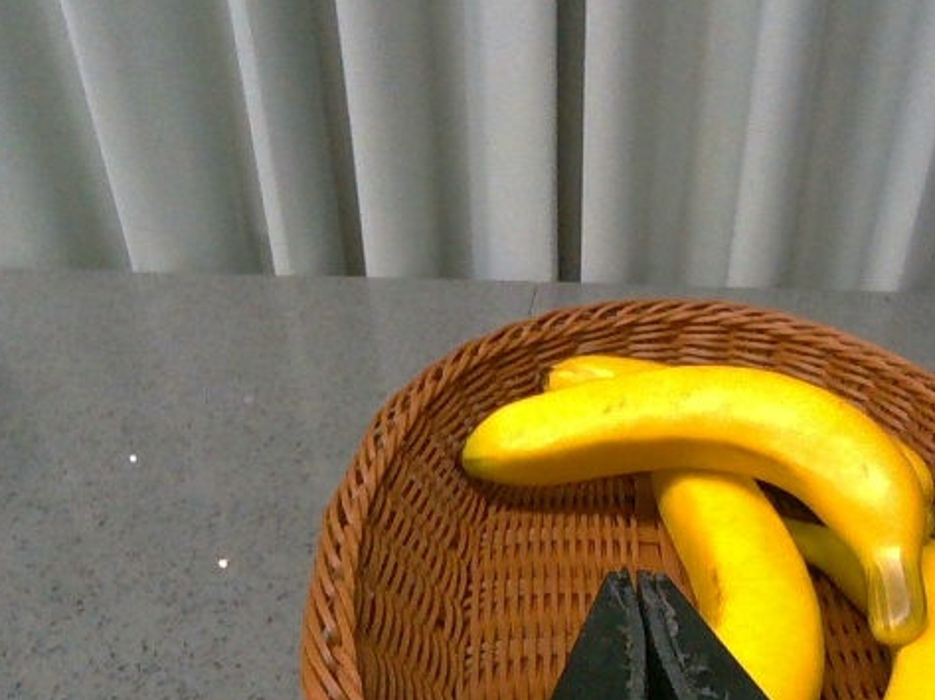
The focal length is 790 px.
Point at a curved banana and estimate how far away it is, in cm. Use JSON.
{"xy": [744, 422], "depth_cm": 30.0}
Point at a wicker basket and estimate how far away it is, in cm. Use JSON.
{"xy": [453, 582], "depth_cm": 31.1}
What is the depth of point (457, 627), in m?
0.29
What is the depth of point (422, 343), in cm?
53.6
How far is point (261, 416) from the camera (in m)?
0.45
